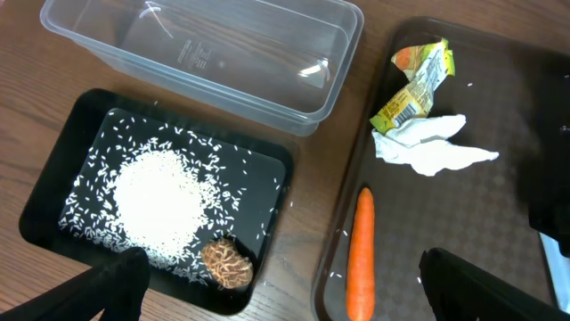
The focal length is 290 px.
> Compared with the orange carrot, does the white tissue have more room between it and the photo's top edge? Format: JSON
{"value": "no"}
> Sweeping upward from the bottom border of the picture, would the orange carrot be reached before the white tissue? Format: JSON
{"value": "yes"}
